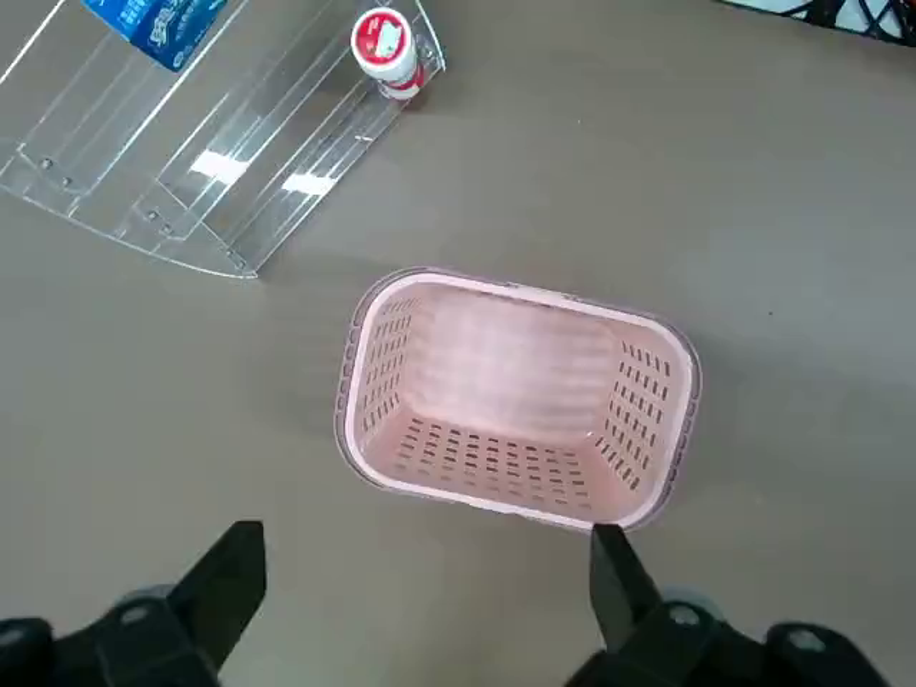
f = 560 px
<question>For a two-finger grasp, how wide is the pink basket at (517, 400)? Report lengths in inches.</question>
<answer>About 8 in across.</answer>
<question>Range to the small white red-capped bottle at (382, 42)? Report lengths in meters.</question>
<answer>I'd say 0.48 m.</answer>
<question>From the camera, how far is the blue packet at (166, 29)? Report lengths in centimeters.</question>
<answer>38 cm, roughly.</answer>
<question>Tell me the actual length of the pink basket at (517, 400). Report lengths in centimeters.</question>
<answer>About 30 cm.</answer>
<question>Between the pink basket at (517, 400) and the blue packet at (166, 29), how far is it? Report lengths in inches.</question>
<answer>That's roughly 19 in.</answer>
